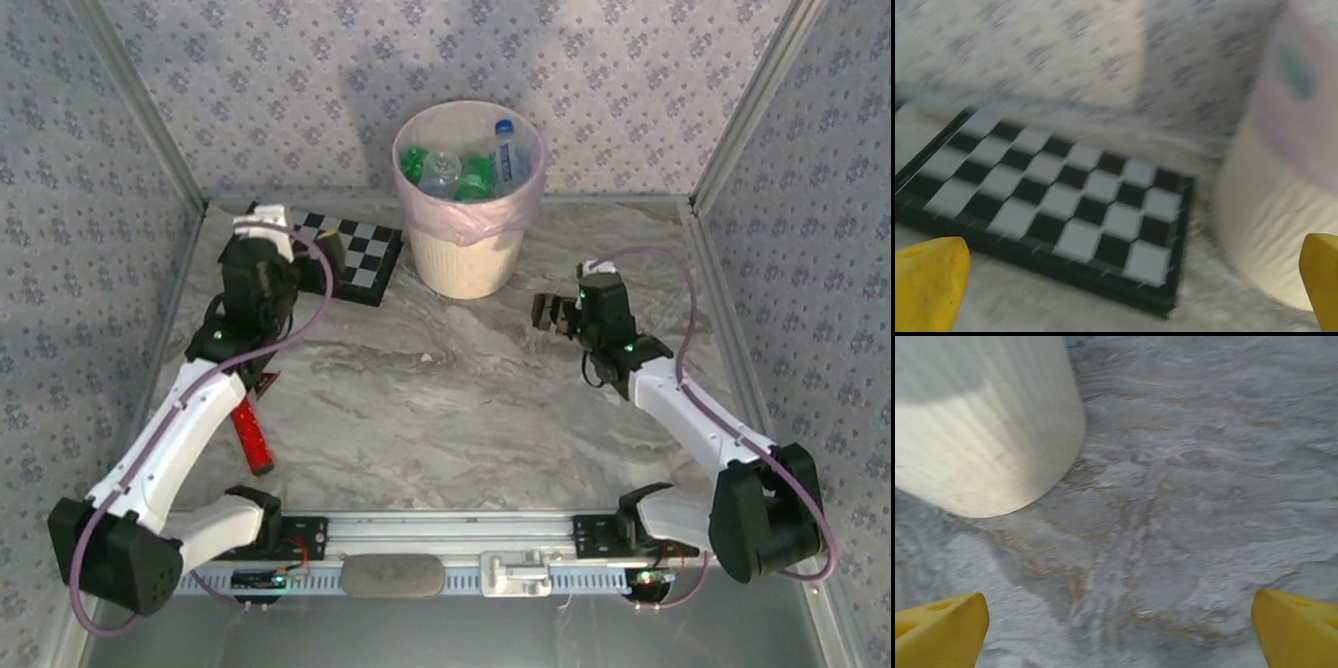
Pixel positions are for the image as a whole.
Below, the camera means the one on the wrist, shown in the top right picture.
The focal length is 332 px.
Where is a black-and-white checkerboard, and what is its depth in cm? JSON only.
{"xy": [1048, 205], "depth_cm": 39.5}
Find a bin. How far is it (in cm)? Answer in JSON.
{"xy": [1309, 180], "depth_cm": 27.6}
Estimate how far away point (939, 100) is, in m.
0.56
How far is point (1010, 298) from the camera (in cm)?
35.3
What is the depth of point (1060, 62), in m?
0.52
